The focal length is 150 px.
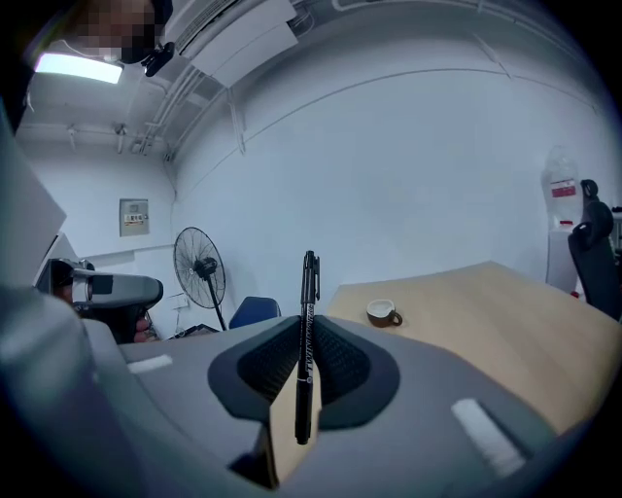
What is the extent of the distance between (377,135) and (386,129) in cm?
7.3

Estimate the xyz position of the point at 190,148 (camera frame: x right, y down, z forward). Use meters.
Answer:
(-1.857, -1.529, 1.700)

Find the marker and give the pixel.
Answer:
(309, 283)

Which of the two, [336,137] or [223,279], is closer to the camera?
[336,137]

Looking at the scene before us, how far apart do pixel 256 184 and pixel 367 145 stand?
0.93 meters

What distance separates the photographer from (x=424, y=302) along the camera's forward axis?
48.1 centimetres

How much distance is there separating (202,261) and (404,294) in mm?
1585

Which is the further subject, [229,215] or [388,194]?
[229,215]

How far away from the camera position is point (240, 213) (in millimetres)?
1290

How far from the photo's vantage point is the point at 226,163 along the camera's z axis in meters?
1.34

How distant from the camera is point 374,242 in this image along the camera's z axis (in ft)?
2.78

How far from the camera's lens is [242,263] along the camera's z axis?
1.34 m

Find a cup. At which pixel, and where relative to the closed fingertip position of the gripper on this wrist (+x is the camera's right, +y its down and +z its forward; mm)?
(381, 313), offset (254, 180, 333)

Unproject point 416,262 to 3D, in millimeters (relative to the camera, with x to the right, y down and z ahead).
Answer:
(643, 103, 754)

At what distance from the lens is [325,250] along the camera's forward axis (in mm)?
985

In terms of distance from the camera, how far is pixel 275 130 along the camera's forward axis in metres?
1.06

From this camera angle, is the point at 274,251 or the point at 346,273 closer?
the point at 346,273

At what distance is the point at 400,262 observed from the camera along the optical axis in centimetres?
79.4

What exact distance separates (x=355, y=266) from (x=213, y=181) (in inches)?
68.40
